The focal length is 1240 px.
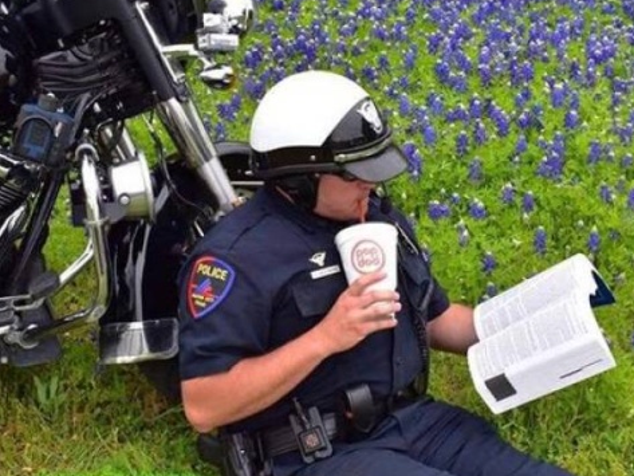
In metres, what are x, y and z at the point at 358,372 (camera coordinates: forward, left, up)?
(3.60, -0.12, -0.39)

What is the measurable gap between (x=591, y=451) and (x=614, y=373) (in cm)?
29

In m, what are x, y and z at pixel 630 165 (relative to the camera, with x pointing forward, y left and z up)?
(5.60, -1.41, 0.33)

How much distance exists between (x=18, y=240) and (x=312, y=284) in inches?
41.5

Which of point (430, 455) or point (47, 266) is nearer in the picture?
point (430, 455)

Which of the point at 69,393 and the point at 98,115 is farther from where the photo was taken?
the point at 69,393

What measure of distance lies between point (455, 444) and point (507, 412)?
2.25ft

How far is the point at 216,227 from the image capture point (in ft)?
11.8

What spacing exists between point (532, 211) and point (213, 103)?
6.86ft

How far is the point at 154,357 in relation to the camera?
3.96 m

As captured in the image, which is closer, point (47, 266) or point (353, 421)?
point (353, 421)

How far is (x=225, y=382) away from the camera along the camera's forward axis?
3414 millimetres

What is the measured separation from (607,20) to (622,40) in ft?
1.74

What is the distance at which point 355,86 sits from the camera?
3.54 metres

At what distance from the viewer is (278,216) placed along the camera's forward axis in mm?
3564

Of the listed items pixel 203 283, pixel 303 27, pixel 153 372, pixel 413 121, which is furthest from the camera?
pixel 303 27

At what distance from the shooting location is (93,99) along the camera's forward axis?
3754 mm

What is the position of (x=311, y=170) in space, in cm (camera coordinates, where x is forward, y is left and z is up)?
(345, 1, 19)

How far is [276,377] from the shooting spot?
11.1 feet

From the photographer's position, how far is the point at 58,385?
4.53 metres

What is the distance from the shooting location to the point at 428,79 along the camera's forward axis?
6.70 m

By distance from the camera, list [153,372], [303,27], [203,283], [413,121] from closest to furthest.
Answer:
[203,283]
[153,372]
[413,121]
[303,27]

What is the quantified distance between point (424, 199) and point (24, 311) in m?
2.22
